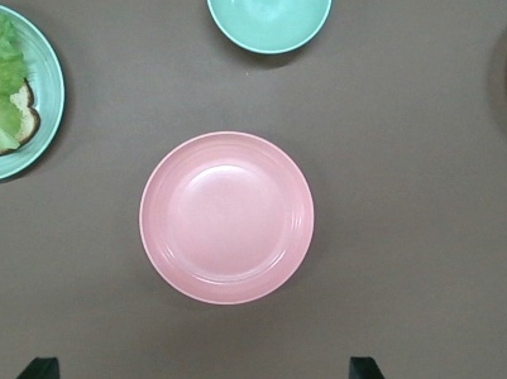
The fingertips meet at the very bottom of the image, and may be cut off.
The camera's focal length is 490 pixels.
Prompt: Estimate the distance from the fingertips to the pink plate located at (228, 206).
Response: 40.9 cm.

